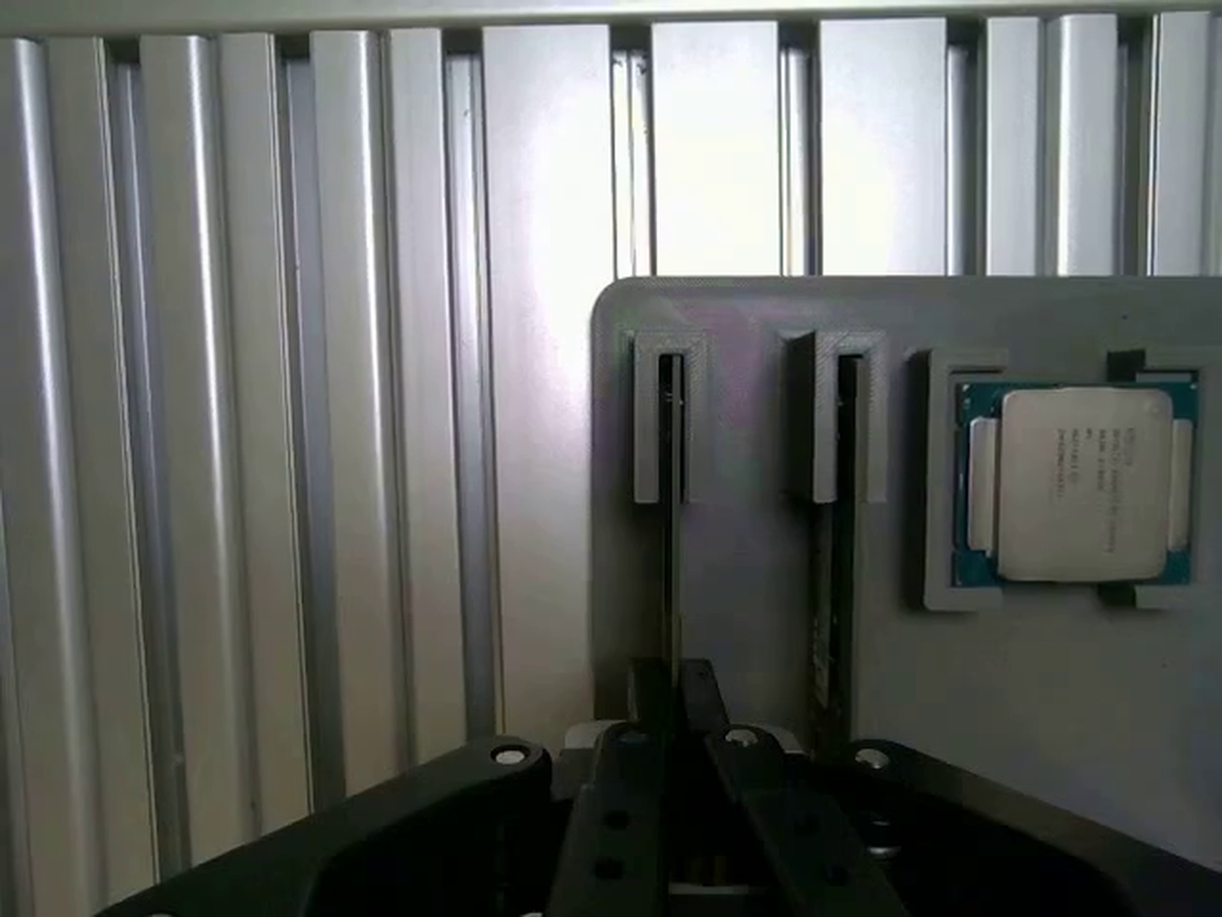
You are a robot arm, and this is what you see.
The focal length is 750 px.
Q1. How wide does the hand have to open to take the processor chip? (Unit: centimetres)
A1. 5.1 cm

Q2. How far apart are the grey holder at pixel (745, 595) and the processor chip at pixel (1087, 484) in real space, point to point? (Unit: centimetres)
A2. 7.7 cm

